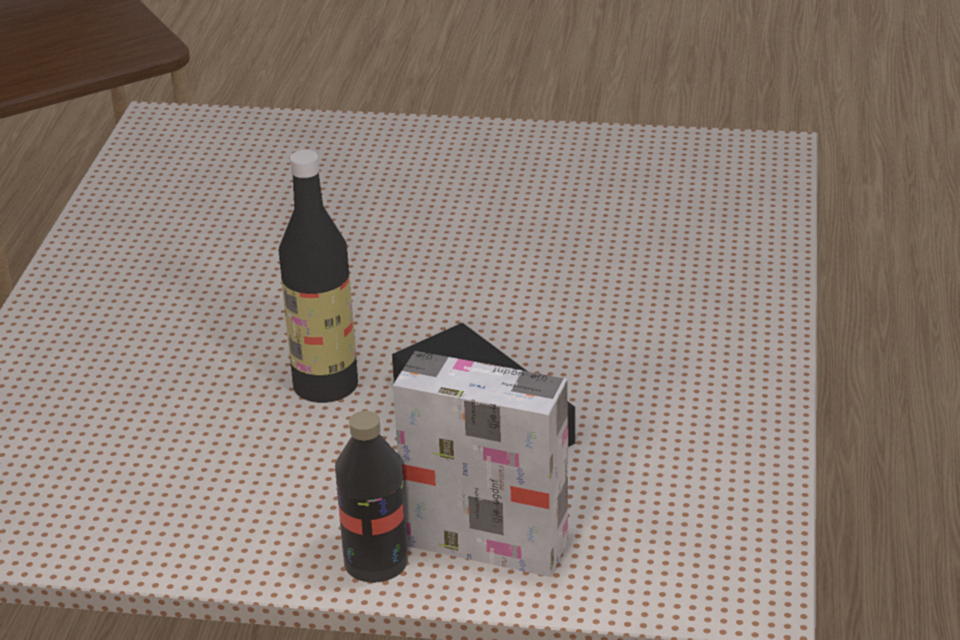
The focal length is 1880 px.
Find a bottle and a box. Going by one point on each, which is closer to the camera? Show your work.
Bottle: pixel (316, 292), depth ~ 205.9 cm
Box: pixel (483, 461), depth ~ 183.8 cm
Comparison: 183.8 < 205.9
Closer to the camera: box
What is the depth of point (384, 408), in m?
2.134
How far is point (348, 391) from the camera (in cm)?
215.2
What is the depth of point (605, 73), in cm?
420.4
